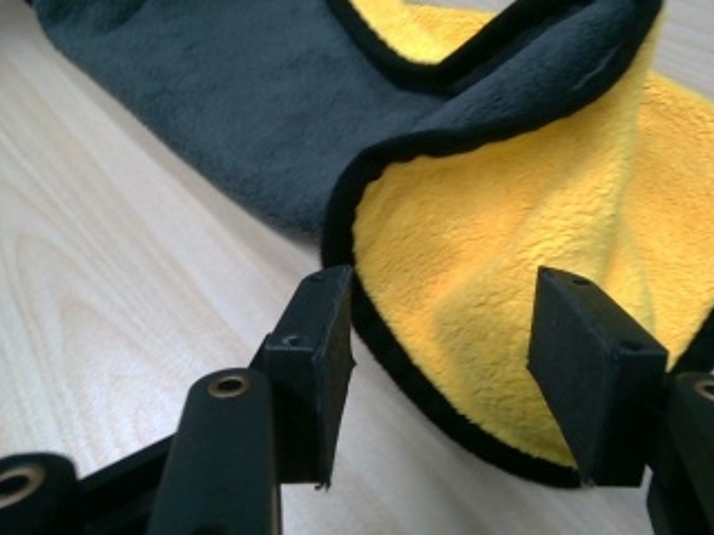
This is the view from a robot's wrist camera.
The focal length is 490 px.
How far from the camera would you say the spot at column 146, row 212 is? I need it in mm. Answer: 193mm.
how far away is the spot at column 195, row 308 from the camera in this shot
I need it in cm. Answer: 16.6cm.
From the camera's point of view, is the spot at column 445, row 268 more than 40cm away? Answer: No.
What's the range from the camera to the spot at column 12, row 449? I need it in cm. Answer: 14.6cm.
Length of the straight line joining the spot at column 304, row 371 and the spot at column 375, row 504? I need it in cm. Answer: 7.3cm.
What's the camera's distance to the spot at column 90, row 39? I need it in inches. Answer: 10.0in.
